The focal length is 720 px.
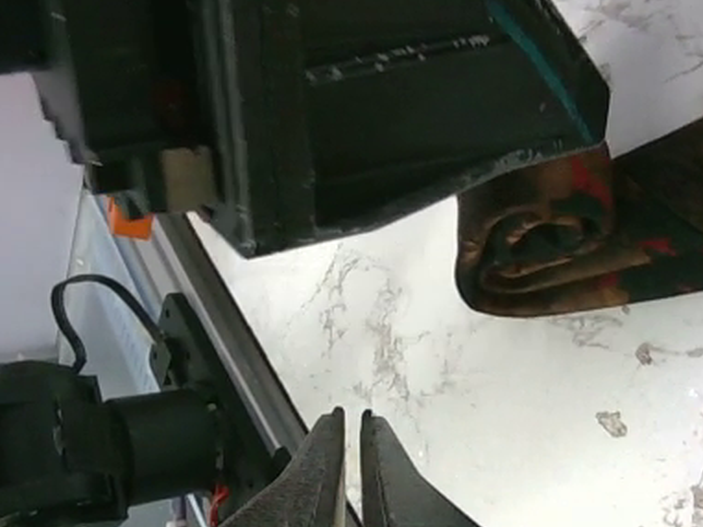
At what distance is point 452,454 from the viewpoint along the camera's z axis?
0.908 feet

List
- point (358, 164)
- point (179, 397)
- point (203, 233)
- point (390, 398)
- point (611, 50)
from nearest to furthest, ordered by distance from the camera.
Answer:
point (358, 164)
point (611, 50)
point (390, 398)
point (179, 397)
point (203, 233)

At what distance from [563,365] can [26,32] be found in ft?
0.604

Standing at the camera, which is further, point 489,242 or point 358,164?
point 489,242

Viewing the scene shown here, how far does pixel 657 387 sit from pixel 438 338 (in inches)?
3.72

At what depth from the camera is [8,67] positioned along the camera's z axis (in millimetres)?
112

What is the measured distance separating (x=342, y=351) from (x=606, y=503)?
0.486 ft

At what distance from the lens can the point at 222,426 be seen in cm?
40.7

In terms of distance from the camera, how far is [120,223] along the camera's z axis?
1.336 ft

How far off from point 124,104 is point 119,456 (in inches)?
12.21

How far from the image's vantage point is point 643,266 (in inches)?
7.85

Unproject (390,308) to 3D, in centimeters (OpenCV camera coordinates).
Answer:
(1.6, 2.0, 30.6)

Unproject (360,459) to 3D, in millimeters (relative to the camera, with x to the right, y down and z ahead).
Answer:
(1, 32, 114)

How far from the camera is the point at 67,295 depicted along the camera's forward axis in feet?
2.298

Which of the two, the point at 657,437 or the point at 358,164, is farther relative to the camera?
the point at 657,437

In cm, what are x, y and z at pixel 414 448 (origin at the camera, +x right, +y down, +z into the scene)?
(2.6, 7.8, 29.6)

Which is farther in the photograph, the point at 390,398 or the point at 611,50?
the point at 390,398

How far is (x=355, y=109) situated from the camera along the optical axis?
0.114 metres

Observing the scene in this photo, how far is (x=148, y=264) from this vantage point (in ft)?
1.732

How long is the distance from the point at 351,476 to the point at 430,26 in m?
0.072

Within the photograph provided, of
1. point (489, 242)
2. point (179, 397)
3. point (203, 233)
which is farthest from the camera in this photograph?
point (203, 233)

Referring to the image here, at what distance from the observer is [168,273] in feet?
1.639

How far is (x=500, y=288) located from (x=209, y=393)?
0.244 m
